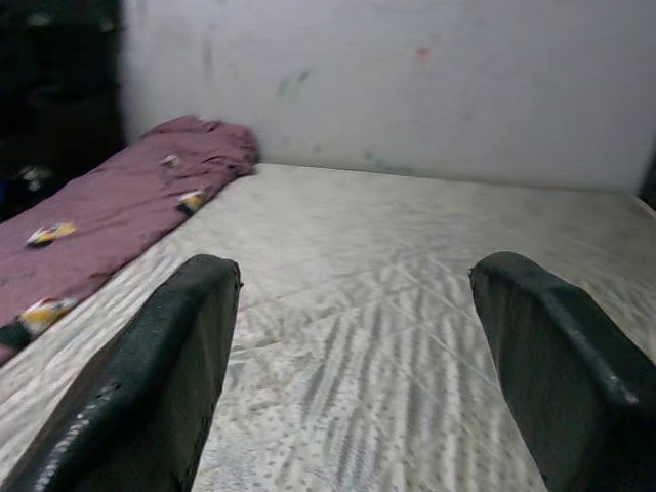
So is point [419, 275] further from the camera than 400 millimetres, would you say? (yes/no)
Yes.

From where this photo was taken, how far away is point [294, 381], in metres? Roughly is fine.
~0.63 metres.

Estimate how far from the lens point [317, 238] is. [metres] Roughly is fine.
~1.02 metres.

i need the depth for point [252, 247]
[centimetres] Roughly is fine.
~98 centimetres.

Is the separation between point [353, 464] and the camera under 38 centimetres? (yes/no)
No.

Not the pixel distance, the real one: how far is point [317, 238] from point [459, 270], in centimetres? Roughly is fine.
~34 centimetres.

